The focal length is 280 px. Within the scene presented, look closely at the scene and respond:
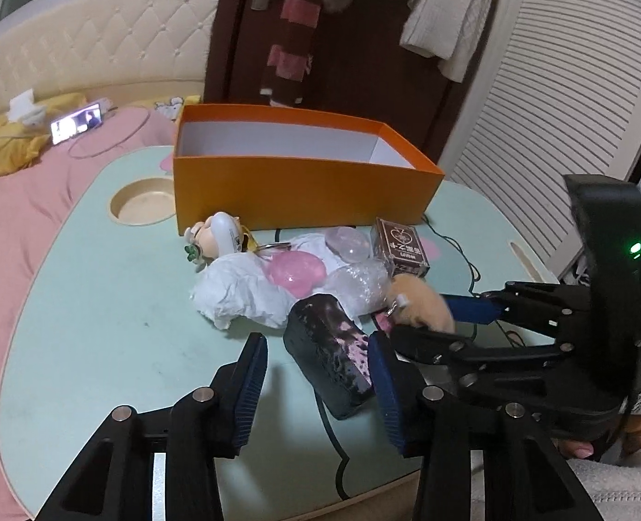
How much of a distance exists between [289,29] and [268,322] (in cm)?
69.1

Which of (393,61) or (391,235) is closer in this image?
(391,235)

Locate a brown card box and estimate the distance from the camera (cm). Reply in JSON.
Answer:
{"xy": [403, 246], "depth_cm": 22.3}

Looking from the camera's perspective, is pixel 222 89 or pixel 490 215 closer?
pixel 490 215

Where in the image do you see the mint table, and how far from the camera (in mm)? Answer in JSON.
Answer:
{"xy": [110, 304], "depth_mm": 142}

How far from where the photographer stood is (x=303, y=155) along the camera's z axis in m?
0.32

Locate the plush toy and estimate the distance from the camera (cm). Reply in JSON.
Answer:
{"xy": [419, 308], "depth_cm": 15.9}

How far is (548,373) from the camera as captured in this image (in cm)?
8.4

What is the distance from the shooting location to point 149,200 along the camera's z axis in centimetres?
23.2

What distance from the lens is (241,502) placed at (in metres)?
0.09

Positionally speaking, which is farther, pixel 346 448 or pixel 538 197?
pixel 538 197

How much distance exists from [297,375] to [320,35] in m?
0.81

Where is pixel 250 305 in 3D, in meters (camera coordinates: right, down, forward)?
(-0.036, 0.023, 0.142)

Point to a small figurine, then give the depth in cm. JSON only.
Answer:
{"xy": [216, 239], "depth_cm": 16.9}

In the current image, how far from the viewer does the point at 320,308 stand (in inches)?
5.33

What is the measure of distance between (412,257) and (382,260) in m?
0.03

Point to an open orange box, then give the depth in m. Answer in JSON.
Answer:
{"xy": [299, 188], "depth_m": 0.205}

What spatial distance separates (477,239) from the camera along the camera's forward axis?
31.8 centimetres

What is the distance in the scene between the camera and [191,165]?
0.16m

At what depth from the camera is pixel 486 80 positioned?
2.134 feet

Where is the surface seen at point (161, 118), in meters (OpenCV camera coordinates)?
(-0.395, -0.357, 0.560)

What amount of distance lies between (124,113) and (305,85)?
0.51 meters
